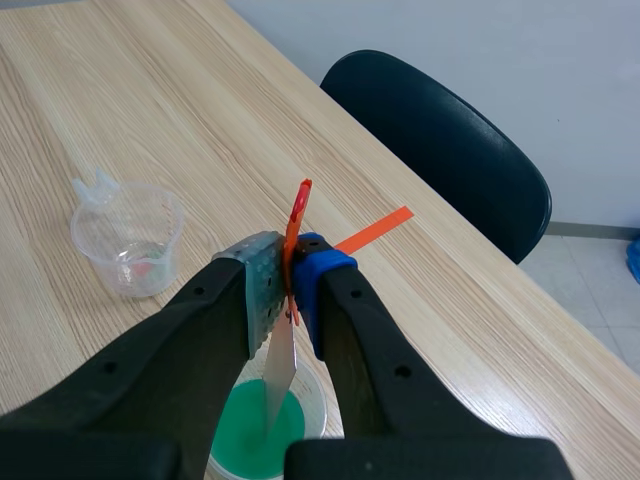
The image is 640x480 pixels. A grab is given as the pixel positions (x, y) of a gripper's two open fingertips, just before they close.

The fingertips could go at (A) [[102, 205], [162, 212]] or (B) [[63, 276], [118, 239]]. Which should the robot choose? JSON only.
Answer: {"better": "B", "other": "too_narrow"}

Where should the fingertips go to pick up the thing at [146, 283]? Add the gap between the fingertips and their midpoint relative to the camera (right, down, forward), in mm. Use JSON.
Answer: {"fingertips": [[67, 240], [109, 236]], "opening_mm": 35, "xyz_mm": [-219, 0, 358]}

